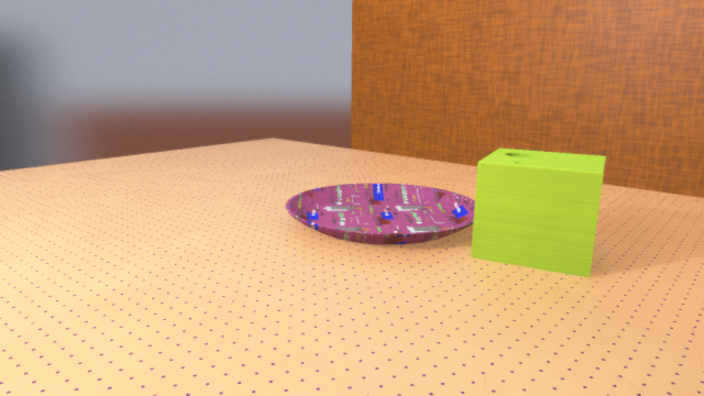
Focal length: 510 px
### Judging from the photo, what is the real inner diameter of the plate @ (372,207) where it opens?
156 mm

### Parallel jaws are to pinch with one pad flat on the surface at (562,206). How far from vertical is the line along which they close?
90°

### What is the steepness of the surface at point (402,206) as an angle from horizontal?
0°

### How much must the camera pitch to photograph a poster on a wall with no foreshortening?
14°

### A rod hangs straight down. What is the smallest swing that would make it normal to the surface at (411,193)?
37°

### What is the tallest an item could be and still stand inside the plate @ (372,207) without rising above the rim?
11 mm

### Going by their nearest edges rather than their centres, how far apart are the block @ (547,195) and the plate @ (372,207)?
6 mm

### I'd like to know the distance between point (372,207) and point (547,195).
175 mm

